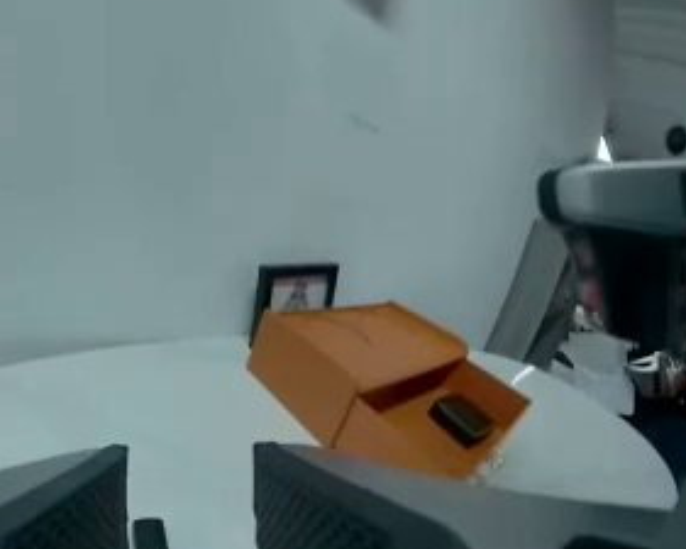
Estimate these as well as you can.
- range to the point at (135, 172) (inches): 12.1
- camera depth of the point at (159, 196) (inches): 13.3
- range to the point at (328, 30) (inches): 16.8
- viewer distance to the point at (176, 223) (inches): 14.3
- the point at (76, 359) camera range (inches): 11.9
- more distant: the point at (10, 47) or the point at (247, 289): point at (247, 289)
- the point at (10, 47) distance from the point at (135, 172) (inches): 6.5
